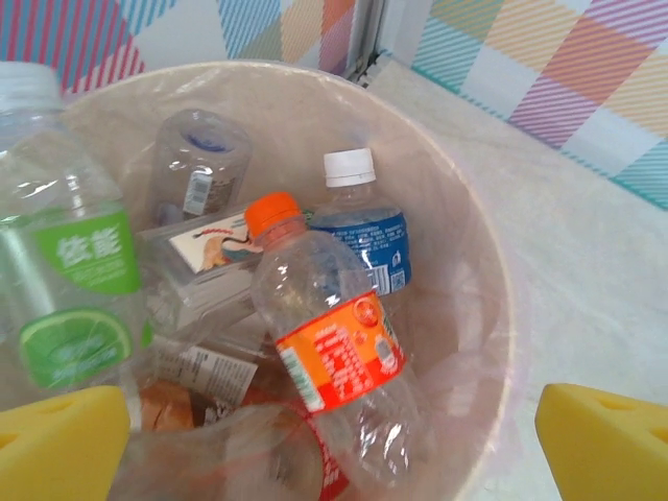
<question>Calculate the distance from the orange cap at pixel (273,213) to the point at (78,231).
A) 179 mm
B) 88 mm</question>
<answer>B</answer>
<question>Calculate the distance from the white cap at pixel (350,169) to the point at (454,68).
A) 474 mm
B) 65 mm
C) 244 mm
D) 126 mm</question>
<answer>A</answer>
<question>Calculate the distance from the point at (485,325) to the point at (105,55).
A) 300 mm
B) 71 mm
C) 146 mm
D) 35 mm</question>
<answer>A</answer>
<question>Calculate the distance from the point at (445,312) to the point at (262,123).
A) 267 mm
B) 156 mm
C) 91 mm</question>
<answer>B</answer>
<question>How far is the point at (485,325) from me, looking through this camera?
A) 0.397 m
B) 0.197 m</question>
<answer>B</answer>
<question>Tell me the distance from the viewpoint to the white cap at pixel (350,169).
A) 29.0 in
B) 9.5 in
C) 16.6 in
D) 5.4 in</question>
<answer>B</answer>
